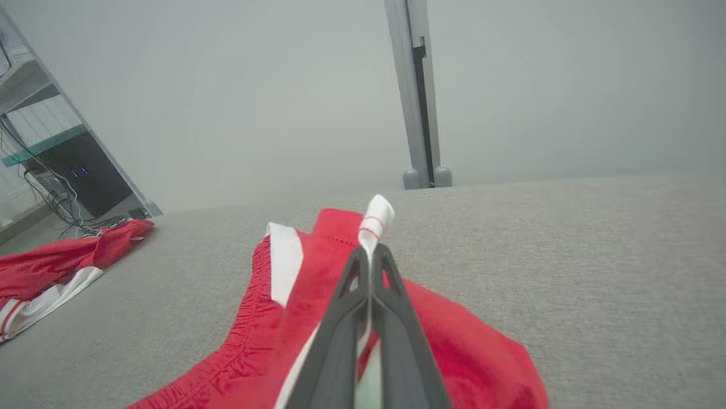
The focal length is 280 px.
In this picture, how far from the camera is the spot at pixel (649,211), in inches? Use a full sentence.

The spot at pixel (649,211) is at a depth of 9.1 in.

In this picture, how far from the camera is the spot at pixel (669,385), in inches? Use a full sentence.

The spot at pixel (669,385) is at a depth of 5.2 in.

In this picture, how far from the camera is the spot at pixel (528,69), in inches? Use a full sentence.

The spot at pixel (528,69) is at a depth of 19.2 in.

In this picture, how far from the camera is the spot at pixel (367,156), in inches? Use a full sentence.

The spot at pixel (367,156) is at a depth of 27.0 in.

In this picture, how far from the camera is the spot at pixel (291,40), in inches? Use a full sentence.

The spot at pixel (291,40) is at a depth of 22.1 in.

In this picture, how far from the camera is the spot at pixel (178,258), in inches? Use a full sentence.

The spot at pixel (178,258) is at a depth of 13.9 in.

